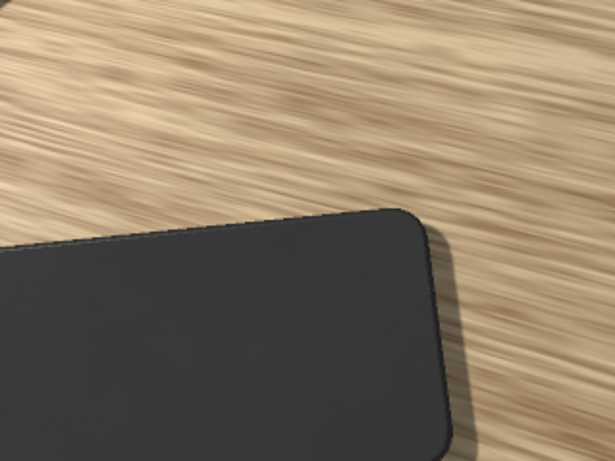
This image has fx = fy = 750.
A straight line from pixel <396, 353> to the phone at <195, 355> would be 0.058 metres long.
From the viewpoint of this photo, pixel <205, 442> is 0.218 metres away.
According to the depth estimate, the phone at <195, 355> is 0.224 metres from the camera.
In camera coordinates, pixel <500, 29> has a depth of 0.248 metres.
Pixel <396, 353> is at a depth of 0.219 metres.
